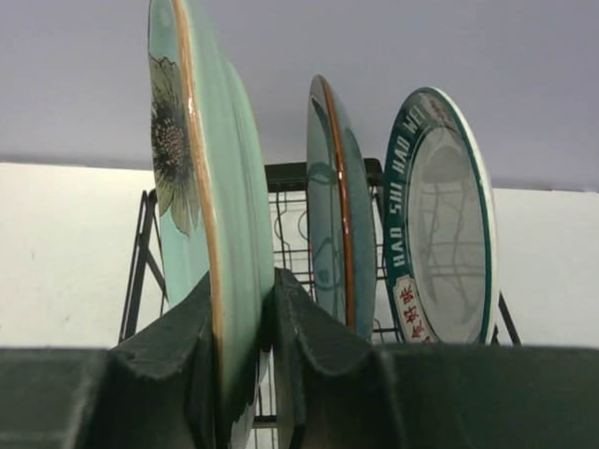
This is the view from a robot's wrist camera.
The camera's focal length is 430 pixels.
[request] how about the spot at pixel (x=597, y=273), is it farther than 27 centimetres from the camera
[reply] yes
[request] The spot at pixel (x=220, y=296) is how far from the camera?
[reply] 9.5 centimetres or so.
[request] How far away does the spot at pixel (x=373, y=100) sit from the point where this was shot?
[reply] Somewhere near 60.7 centimetres.
